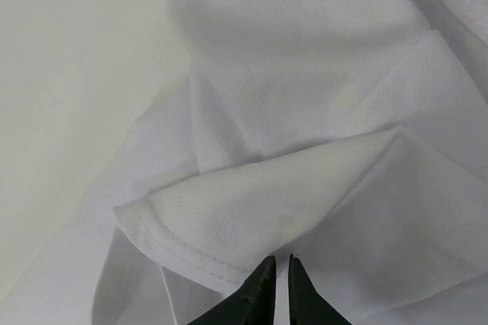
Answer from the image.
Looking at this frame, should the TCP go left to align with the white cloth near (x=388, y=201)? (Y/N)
N
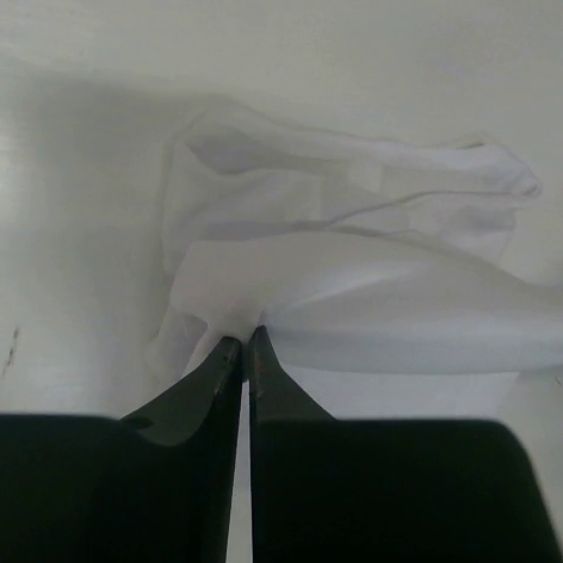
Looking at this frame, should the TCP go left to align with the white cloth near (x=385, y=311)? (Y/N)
N
